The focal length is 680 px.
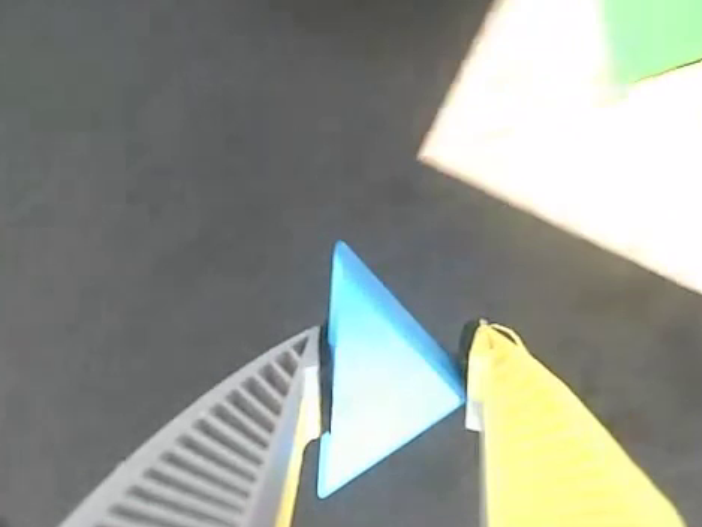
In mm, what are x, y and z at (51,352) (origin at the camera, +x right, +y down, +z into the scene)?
(-109, 32, 255)

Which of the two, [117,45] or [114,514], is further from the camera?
[117,45]

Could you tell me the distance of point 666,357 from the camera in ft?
0.711

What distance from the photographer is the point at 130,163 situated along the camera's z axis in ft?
0.719

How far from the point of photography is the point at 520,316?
21.9 centimetres

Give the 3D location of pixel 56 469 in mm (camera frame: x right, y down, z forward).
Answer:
(-117, 81, 278)

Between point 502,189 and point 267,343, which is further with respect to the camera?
point 267,343

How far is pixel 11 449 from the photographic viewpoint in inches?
10.91

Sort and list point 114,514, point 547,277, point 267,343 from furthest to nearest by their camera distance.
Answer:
point 267,343 > point 547,277 > point 114,514

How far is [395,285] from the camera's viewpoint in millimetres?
222

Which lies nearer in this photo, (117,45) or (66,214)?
(117,45)

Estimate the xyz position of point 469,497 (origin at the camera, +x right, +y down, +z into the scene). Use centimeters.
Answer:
(4.3, 8.6, 25.1)

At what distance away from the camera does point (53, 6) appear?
20.3 cm

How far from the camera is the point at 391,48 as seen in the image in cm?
19.2

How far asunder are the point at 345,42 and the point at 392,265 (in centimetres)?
7.1

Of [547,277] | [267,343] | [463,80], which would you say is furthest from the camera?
[267,343]

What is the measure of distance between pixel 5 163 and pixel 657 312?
0.215m

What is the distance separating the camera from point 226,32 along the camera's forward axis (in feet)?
0.648

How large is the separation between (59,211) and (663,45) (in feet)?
0.629

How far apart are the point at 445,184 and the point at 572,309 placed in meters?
0.058

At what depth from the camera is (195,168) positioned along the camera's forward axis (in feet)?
0.709

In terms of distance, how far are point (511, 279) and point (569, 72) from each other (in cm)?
6.6

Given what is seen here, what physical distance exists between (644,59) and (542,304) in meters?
0.079
